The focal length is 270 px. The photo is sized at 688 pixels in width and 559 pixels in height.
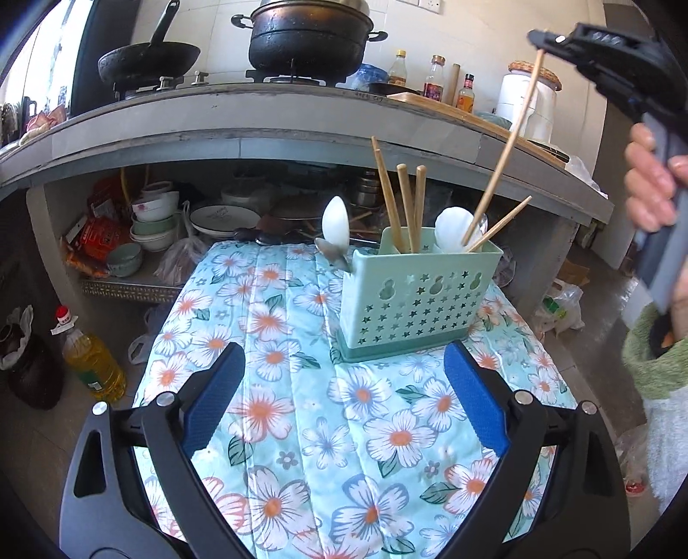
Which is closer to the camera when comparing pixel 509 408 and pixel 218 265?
pixel 509 408

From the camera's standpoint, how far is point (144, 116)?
25.1cm

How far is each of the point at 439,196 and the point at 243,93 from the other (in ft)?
1.796

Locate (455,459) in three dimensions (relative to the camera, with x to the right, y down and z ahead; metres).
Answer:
(0.106, 0.180, 0.193)

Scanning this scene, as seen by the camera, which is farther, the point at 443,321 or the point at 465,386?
the point at 443,321

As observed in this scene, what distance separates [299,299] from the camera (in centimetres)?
36.5

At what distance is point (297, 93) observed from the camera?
0.286m

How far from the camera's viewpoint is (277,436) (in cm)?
19.9

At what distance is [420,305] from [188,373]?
0.259m

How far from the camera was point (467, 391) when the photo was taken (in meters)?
0.090

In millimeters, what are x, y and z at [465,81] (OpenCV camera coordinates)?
(433, -698, 699)

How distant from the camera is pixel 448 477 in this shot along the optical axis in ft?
0.585

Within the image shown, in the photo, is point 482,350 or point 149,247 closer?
point 482,350

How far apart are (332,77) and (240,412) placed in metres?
0.648

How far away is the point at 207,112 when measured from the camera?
0.275 m

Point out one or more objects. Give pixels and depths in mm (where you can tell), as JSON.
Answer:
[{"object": "counter", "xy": [257, 129], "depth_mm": 306}, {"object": "pot", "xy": [307, 43]}, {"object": "floral cloth", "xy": [300, 430], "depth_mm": 211}, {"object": "caddy", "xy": [419, 297], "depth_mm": 270}]

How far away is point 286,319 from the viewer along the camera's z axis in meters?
0.330

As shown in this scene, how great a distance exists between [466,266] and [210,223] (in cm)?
62.6
